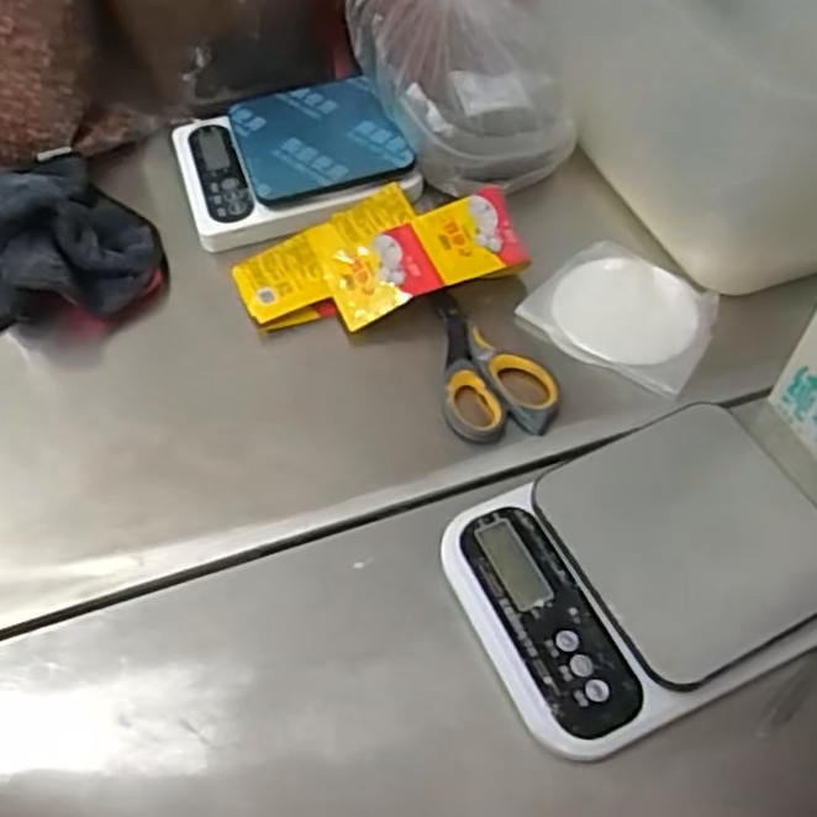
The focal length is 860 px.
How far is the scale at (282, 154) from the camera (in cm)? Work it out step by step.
Endpoints: (185, 193), (402, 135)
Actual size: about 17.4 cm
Size in the image = sqrt((402 - 185)^2 + (193 - 135)^2) = 225 px
Depth = focal length * actual size / size in the image = 860 * 17.4 / 225 = 66.5 cm
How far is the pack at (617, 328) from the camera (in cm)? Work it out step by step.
Endpoints: (548, 278), (702, 357)
Actual size: about 11.9 cm
Size in the image = sqrt((702 - 548)^2 + (357 - 278)^2) = 173 px
Depth = focal length * actual size / size in the image = 860 * 11.9 / 173 = 59.2 cm
